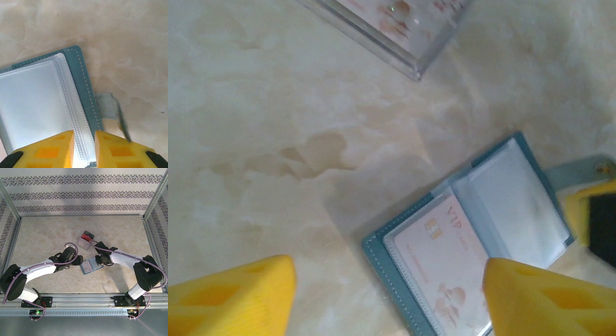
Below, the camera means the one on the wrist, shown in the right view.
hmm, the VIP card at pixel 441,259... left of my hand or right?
Right.
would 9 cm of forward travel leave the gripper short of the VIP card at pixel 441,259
No.
